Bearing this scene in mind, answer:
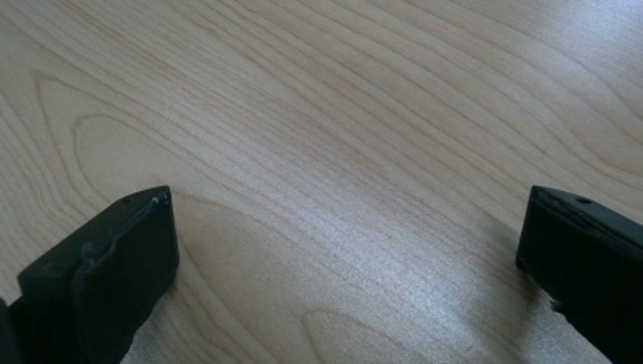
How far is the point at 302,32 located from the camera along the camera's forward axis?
13.6 cm

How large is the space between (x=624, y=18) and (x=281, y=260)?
6.49 inches

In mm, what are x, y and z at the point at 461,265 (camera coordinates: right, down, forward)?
(39, 23, 97)

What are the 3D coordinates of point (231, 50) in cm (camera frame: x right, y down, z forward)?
(-3.4, -5.0, 13.2)

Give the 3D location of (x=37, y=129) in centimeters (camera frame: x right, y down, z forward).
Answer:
(-9.7, -1.8, 11.6)

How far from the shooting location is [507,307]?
9.3cm

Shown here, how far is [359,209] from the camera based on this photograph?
4.11 inches

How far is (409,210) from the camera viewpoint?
4.10 inches

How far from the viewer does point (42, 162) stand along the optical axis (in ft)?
0.36

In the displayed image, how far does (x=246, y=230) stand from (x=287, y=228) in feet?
0.04

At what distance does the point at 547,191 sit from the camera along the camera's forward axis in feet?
0.25

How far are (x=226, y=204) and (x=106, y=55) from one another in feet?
0.27

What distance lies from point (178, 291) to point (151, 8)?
117 mm

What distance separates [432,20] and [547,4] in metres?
0.05

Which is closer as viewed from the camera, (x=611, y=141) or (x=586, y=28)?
(x=611, y=141)

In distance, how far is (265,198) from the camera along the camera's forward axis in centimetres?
10.6

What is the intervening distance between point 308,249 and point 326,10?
0.10m

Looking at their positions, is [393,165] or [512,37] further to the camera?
[512,37]

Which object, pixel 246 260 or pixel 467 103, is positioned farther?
pixel 467 103

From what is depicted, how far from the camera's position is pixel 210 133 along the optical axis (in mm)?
115

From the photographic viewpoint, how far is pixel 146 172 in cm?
10.9
